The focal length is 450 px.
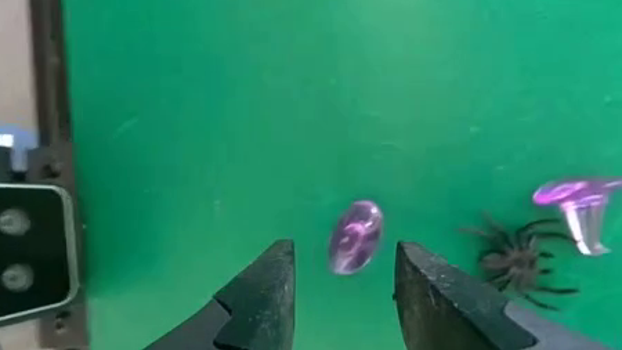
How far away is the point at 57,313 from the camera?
0.146m

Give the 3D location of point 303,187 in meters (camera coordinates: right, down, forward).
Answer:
(-0.002, 0.004, 0.146)

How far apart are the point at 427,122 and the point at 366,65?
2.6 cm

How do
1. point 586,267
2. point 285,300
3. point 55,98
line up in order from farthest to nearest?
point 55,98, point 586,267, point 285,300

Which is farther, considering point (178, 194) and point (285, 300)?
point (178, 194)

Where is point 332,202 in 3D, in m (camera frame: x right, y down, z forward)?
(0.007, 0.009, 0.143)

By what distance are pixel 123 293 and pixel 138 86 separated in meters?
0.075

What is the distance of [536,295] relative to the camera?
0.412ft

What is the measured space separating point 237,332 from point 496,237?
0.302 feet

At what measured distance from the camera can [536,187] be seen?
12.8cm

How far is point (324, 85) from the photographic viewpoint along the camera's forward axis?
0.147m

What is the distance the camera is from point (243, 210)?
0.494ft

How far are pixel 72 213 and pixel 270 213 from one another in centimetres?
7.1

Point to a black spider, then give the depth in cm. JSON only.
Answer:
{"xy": [516, 260], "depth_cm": 12.7}

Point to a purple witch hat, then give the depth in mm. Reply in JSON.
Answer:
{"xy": [355, 237], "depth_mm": 137}

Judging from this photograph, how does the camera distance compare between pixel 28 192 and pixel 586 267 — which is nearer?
pixel 586 267

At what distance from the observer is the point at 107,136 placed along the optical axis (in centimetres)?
16.7

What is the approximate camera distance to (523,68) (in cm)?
13.2

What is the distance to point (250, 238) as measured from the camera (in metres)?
0.149
